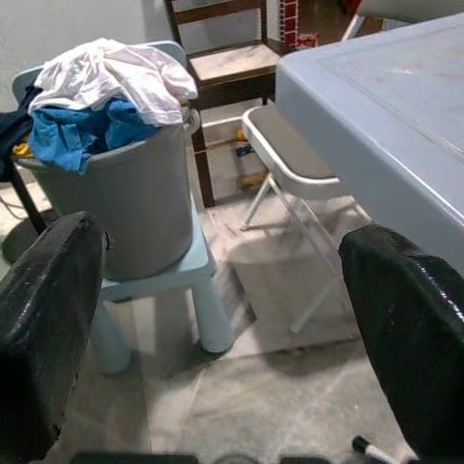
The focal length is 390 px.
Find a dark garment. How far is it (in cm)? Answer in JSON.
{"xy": [6, 128], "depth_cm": 63.8}
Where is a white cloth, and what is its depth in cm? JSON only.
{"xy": [101, 70], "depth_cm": 58.7}
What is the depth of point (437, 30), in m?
0.323
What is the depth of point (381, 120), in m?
0.245
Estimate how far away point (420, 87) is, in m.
0.266
